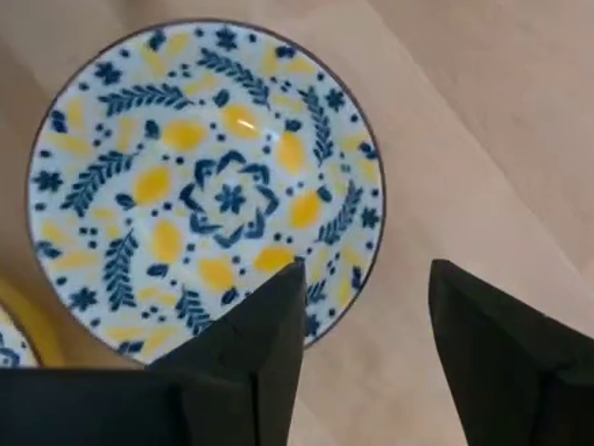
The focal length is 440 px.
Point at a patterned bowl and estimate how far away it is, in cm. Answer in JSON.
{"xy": [205, 172], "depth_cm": 19.2}
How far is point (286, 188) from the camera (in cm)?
19.1
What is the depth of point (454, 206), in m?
0.202
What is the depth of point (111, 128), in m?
0.167
